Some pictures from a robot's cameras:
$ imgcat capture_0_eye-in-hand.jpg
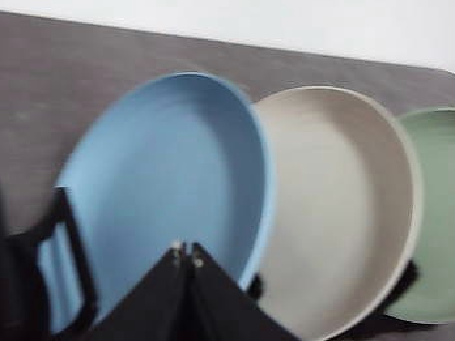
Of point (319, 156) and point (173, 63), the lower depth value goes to point (319, 156).
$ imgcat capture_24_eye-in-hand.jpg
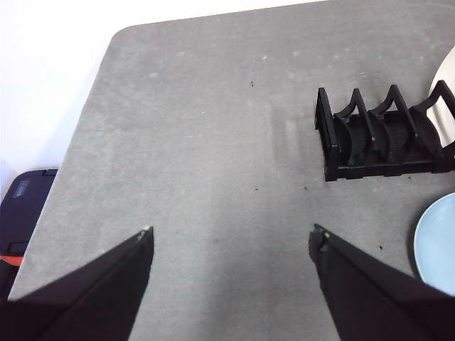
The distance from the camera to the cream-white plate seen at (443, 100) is 45.9 cm.
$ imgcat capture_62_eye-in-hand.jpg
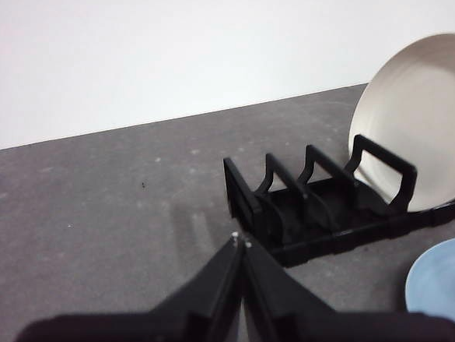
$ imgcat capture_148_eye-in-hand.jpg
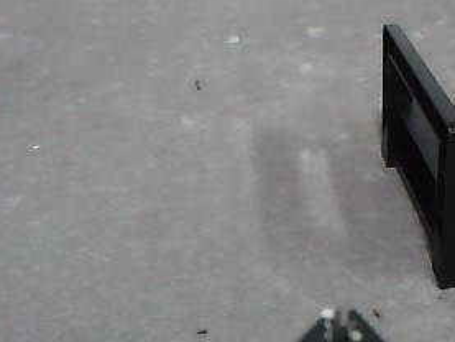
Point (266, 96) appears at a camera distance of 49.6 cm.
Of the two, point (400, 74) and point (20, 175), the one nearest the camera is point (400, 74).
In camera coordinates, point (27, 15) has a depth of 67.9 cm.
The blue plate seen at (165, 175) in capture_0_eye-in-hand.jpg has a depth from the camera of 42.4 cm.
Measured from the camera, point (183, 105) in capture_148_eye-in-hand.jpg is 49.6 cm away.
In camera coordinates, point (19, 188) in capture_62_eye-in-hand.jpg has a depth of 56.9 cm.
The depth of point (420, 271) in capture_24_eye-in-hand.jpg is 36.8 cm.
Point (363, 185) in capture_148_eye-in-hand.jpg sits 39.2 cm from the camera.
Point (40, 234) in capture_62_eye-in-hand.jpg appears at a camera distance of 45.2 cm.
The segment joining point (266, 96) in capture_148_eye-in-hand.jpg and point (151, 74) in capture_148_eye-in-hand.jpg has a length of 9.3 cm.
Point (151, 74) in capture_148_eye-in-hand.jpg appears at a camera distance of 54.3 cm.
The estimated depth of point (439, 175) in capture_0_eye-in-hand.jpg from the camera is 56.6 cm.
